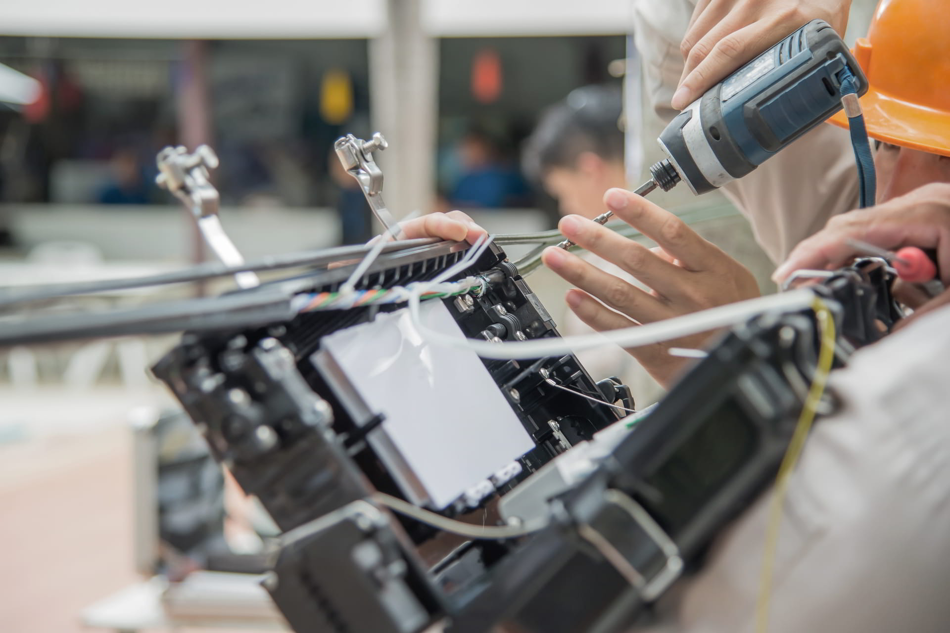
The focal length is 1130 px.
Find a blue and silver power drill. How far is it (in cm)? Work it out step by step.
Location: (754, 111)
Edge pixels: (563, 248), (845, 48)
Apparent span = √((845 - 563)² + (248 - 48)²) = 346 px
True span ≈ 19.1 cm
Distance from the camera = focal length × true span / apparent span = 1130 × 19.1 / 346 = 62.4 cm
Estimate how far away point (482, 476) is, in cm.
55.0
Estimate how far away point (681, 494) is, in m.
0.465
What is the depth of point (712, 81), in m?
0.644
